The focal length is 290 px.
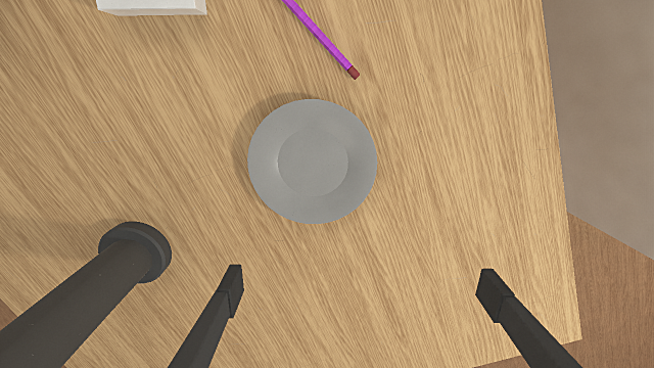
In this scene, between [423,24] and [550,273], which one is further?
[550,273]

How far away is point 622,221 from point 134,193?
34.55 inches

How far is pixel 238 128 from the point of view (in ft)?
1.15

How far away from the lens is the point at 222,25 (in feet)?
1.02

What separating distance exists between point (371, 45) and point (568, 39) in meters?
0.50

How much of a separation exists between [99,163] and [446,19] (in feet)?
1.46

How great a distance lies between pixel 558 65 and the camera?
604 mm

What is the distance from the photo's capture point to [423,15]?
30.8 cm

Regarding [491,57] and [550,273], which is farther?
[550,273]

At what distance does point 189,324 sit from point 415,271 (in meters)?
0.36

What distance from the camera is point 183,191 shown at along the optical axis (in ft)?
1.24

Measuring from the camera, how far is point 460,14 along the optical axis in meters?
0.31

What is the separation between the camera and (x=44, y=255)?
414 millimetres

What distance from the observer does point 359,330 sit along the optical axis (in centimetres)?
45.9

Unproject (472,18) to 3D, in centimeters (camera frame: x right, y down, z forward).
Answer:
(15.5, -17.6, 30.9)

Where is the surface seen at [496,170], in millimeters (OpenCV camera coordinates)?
(214, -17, 366)

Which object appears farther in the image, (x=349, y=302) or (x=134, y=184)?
(x=349, y=302)
